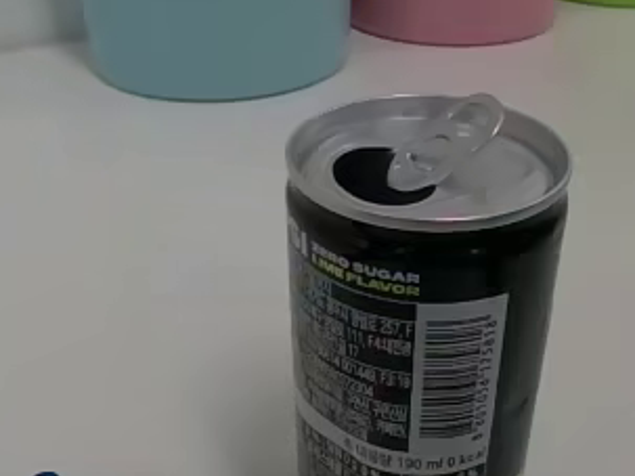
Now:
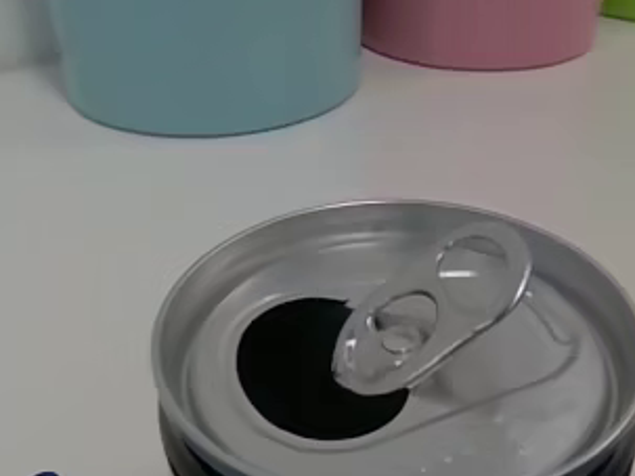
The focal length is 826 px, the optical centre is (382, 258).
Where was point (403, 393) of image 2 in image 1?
[431, 187]
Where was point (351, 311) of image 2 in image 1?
[395, 152]
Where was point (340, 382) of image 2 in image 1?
[392, 186]
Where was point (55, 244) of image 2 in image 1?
[105, 185]
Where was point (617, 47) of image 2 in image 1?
[573, 24]
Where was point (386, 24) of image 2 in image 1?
[372, 7]
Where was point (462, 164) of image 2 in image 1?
hidden
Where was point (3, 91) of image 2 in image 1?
[34, 64]
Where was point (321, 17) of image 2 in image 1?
out of view
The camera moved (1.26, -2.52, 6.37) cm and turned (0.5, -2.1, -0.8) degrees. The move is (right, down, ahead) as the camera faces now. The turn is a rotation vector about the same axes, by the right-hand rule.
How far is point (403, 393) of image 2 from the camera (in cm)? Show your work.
Same point in image 1: (431, 187)
Lens distortion: small
Corrected for the turn = (431, 187) rotated by (-0.5, 2.1, 0.8) degrees = (462, 195)
Shift in y = 195 - 393 = -198 px
Pixels from centre = 195 - 258 = -63 px
Depth = (focal length · move down - pixels from centre · move ahead) / shift = (826 · (-2.52) - (-63) · 6.37) / (-198) = (-2081.52 - (-401.31)) / (-198) = -1680.21 / (-198) = 8.5 cm
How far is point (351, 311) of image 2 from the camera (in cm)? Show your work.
Same point in image 1: (395, 152)
Lens distortion: small
Corrected for the turn = (395, 152) rotated by (-0.5, 2.1, 0.8) degrees = (427, 160)
Shift in y = 160 - 311 = -151 px
Pixels from centre = 160 - 258 = -98 px
Depth = (focal length · move down - pixels from centre · move ahead) / shift = (826 · (-2.52) - (-98) · 6.37) / (-151) = (-2081.52 - (-624.26)) / (-151) = -1457.26 / (-151) = 9.7 cm
